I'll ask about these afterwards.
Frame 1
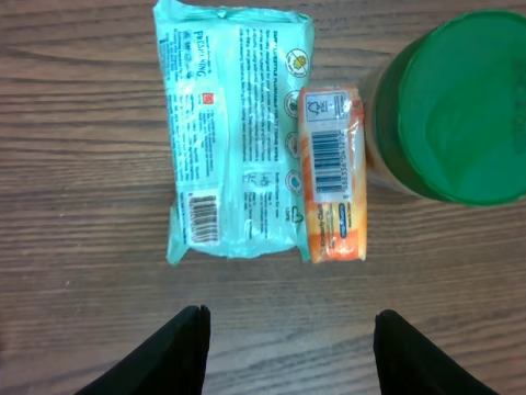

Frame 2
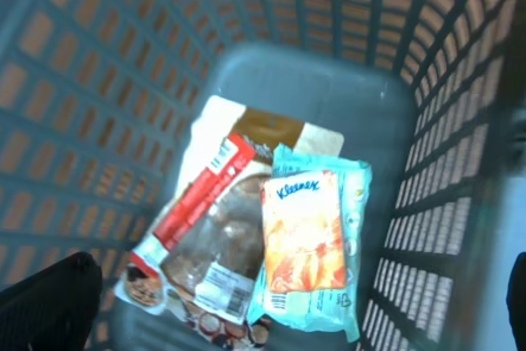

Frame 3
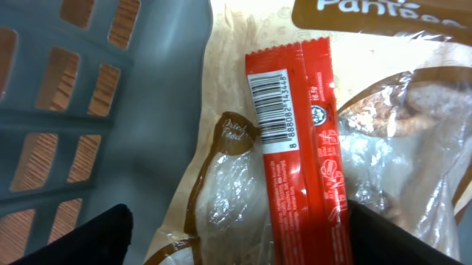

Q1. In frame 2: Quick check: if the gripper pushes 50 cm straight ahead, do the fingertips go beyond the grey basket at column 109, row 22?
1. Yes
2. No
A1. 1

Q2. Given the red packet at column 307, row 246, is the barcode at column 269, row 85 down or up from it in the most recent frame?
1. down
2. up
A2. 2

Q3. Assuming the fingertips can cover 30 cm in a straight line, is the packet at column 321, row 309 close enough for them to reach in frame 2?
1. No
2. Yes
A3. 2

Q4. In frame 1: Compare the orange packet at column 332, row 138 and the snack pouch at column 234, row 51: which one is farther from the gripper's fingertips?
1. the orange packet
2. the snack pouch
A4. 2

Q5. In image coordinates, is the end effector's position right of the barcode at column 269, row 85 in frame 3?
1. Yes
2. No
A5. 2

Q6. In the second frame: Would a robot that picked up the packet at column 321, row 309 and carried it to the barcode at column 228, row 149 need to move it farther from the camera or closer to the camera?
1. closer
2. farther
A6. 2

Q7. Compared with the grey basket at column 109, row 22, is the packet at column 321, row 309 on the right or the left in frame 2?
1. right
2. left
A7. 1

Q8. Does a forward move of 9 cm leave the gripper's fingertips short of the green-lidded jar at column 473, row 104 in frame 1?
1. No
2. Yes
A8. 1

